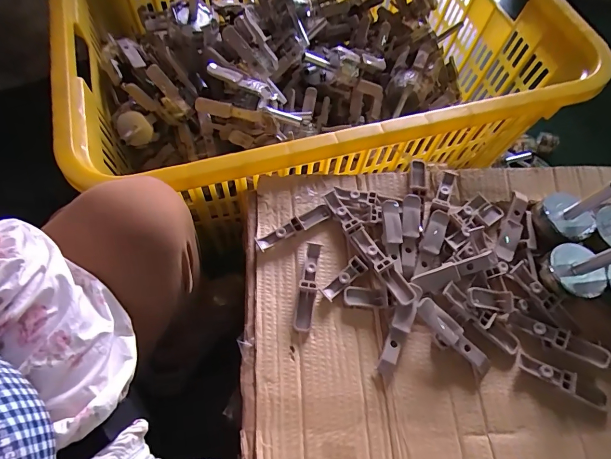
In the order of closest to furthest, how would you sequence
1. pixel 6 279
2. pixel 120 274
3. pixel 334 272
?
pixel 6 279, pixel 120 274, pixel 334 272

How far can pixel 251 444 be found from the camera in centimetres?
35.5

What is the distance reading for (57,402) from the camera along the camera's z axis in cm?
28.9

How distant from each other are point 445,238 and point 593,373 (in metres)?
0.20

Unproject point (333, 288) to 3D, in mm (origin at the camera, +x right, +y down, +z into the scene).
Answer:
(31, 66, 423)

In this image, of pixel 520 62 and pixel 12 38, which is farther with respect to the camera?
pixel 12 38

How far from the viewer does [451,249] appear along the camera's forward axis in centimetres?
45.6

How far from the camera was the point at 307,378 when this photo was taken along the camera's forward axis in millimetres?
385

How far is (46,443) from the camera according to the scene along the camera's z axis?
24.2 centimetres

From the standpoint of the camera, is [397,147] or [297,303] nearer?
[297,303]

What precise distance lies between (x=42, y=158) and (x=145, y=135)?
69.5 centimetres

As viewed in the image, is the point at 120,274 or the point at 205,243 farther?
the point at 205,243

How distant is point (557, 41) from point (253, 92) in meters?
0.53

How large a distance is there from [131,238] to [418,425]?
0.34 meters

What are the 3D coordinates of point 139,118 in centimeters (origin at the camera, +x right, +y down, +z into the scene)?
(-28.7, -19.2, 64.2)

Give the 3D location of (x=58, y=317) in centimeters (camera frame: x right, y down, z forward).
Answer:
(-19.9, 7.1, 29.7)

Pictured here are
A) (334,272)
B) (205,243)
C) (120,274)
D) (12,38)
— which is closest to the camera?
(120,274)

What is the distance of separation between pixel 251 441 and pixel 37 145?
113.8 centimetres

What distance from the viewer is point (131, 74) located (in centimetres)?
63.9

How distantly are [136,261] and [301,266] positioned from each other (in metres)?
0.18

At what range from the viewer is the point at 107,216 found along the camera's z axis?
15.05 inches

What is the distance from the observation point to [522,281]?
0.43m

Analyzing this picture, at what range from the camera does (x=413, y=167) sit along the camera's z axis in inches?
19.46
